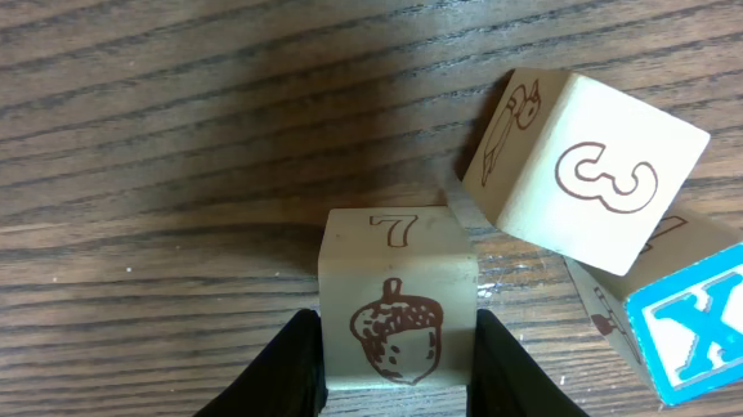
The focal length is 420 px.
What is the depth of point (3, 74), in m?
0.091
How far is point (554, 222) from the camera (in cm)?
7.6
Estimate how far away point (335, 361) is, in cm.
8.4
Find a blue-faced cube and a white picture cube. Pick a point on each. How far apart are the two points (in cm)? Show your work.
Blue-faced cube: pixel (693, 319), depth ≈ 8.3 cm
White picture cube: pixel (586, 157), depth ≈ 7.3 cm
Offset across the image ≈ 4.2 cm
Depth offset = 8.3 - 7.3 = 1.0 cm
Total distance = sqrt(offset across the image^2 + depth offset^2) = sqrt(4.2^2 + 1.0^2) = 4.3 cm
